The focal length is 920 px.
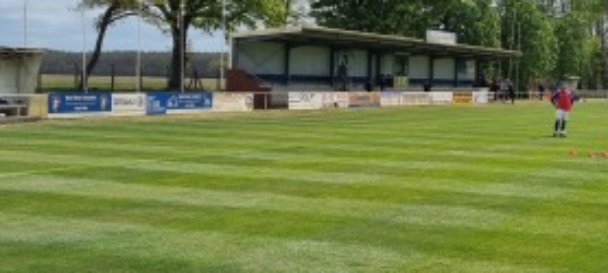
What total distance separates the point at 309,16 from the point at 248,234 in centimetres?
6413

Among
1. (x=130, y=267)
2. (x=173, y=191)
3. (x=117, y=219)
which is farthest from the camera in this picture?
(x=173, y=191)

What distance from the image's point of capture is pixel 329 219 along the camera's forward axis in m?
12.5

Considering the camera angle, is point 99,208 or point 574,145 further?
point 574,145

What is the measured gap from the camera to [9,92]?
39749mm

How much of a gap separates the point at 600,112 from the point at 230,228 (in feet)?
162

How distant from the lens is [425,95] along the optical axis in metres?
66.8

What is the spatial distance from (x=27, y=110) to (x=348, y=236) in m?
29.5

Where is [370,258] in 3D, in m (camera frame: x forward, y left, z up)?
(9.85, -0.72, -1.31)

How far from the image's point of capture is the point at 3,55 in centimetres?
3930

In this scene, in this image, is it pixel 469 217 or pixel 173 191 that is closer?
pixel 469 217

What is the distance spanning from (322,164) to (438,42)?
5247cm

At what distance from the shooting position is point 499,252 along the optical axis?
1022 centimetres

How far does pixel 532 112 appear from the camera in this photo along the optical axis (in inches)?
2232

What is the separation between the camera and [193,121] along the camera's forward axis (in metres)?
39.7

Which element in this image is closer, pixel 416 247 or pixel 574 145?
pixel 416 247

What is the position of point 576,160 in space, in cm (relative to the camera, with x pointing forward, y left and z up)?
(2135, -646, -58)

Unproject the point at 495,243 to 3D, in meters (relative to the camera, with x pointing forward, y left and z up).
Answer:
(10.75, -2.26, -1.27)

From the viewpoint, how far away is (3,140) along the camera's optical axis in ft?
89.7

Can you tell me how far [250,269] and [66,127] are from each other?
84.6 ft

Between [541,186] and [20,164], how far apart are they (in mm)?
10850

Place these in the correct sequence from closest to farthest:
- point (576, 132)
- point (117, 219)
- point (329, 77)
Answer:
point (117, 219)
point (576, 132)
point (329, 77)

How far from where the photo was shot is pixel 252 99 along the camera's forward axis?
5052 centimetres
